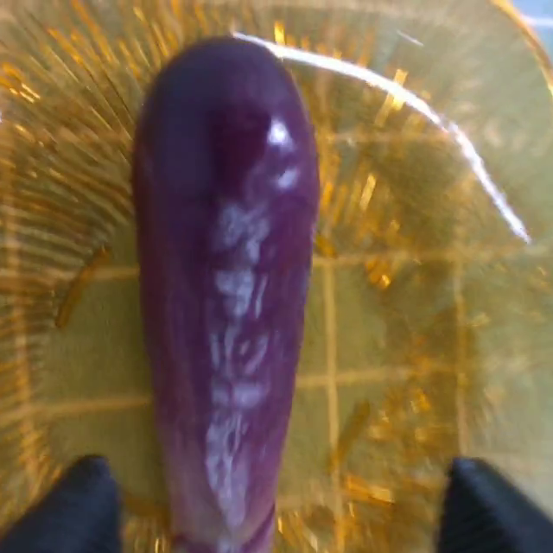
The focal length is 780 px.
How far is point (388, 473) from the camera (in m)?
0.266
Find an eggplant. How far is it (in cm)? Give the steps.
Location: (224, 180)
Edges: (145, 333), (302, 324)
Apparent span = sqrt((302 - 145)^2 + (333 - 324)^2) = 157 px
True span ≈ 4.1 cm
Depth = focal length * true span / apparent span = 780 * 4.1 / 157 = 20.4 cm
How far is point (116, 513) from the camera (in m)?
0.112
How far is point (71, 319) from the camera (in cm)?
22.9
